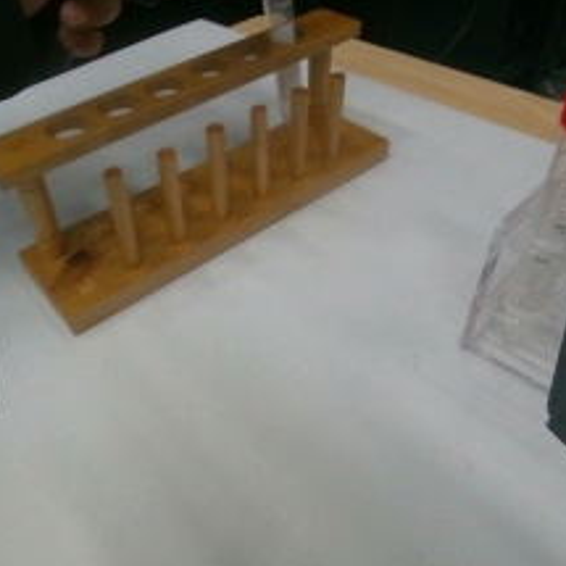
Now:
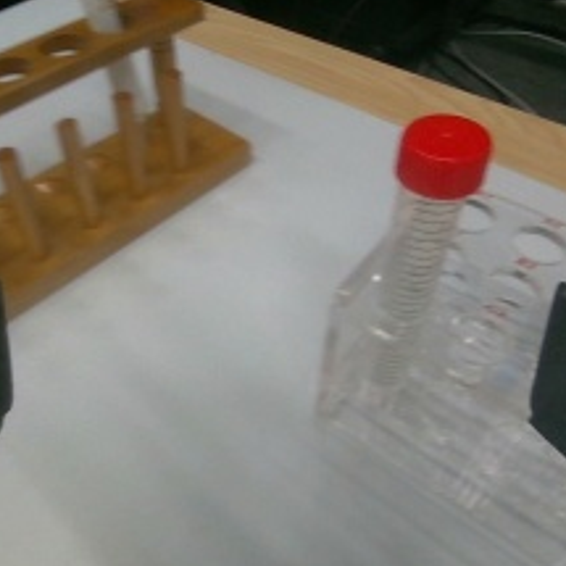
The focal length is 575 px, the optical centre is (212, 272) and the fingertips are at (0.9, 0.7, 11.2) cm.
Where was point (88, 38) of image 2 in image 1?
[268, 47]
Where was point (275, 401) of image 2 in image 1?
[424, 335]
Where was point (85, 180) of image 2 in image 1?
[264, 157]
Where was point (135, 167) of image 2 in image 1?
[299, 152]
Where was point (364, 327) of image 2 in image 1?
[522, 253]
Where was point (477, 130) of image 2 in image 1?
out of view
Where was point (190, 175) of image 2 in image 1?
[339, 163]
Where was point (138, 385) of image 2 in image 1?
[302, 317]
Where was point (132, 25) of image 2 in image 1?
[302, 38]
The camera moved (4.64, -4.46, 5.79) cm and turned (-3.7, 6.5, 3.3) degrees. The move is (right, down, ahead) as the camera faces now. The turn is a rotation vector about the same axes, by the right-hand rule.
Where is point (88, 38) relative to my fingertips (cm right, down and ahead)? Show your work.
In image 1: (268, 47)
Lens distortion: small
Corrected for the turn = (268, 47) rotated by (3.7, -6.5, -3.3) degrees = (189, 3)
Shift in x = 189 - 88 = 101 px
Pixels from centre = 189 - 212 = -23 px
Depth = (focal length × move right - pixels from centre × move ahead) / shift = (575 × 4.64 - (-23) × 5.79) / 101 = (2668 - (-133.17)) / 101 = 2801.17 / 101 = 27.7 cm
Right of the camera = (x - centre x) × depth / focal length = (88 - 212) × 27.7 / 575 = -6.0 cm
Down from the camera = (y - centre y) × depth / focal length = (38 - 272) × 27.7 / 575 = -11.3 cm
Offset = (right, down, depth) - fingertips = (-6.0, -11.3, 27.7) - (0.9, 0.7, 11.2) = (-6.9, -12.0, 16.5) cm
Is that point where the fingertips would close? no
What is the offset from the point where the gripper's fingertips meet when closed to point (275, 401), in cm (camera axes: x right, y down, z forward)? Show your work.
In image 1: (424, 335)
Lens distortion: small
Corrected for the turn = (424, 335) rotated by (3.7, -6.5, -3.3) degrees = (354, 286)
Shift in y = 286 - 401 = -115 px
Pixels from centre = 286 - 272 = 14 px
Depth = (focal length × move down - pixels from centre × move ahead) / shift = (575 × (-4.46) - 14 × 5.79) / (-115) = (-2564.5 - 81.06) / (-115) = -2645.56 / (-115) = 23.0 cm
Right of the camera = (x - centre x) × depth / focal length = (275 - 212) × 23.0 / 575 = 2.5 cm
Down from the camera = (y - centre y) × depth / focal length = (401 - 272) × 23.0 / 575 = 5.2 cm
Offset = (right, down, depth) - fingertips = (2.5, 5.2, 23.0) - (0.9, 0.7, 11.2) = (1.6, 4.5, 11.8) cm
Is that point where the fingertips would close? no
